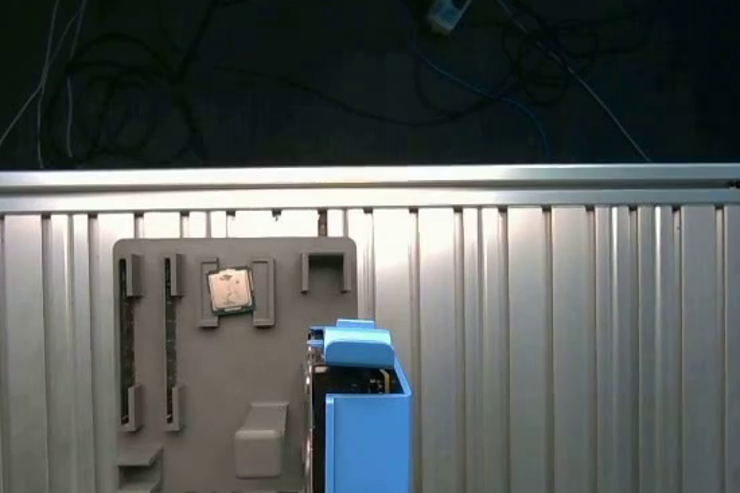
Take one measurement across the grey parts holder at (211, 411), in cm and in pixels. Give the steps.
True span ≈ 21.6 cm
Edge pixels: (234, 239), (238, 489)
Span in pixels = sqrt((238 - 234)^2 + (489 - 239)^2) = 250 px
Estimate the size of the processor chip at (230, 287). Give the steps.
True span ≈ 3.8 cm
Edge pixels: (228, 268), (234, 314)
Span in pixels = sqrt((234 - 228)^2 + (314 - 268)^2) = 46 px
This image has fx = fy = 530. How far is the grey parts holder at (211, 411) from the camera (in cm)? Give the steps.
Distance = focal length * true span / span in pixels = 530 * 21.6 / 250 = 45.8 cm
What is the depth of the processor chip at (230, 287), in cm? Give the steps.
Distance = focal length * true span / span in pixels = 530 * 3.8 / 46 = 43.8 cm
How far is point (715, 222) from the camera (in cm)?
47.5
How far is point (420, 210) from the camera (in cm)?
46.8
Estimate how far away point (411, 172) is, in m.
0.465
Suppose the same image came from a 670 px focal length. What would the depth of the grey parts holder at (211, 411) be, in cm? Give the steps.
Distance = focal length * true span / span in pixels = 670 * 21.6 / 250 = 57.9 cm
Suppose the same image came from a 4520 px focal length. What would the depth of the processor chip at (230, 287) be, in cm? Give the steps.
Distance = focal length * true span / span in pixels = 4520 * 3.8 / 46 = 373.4 cm
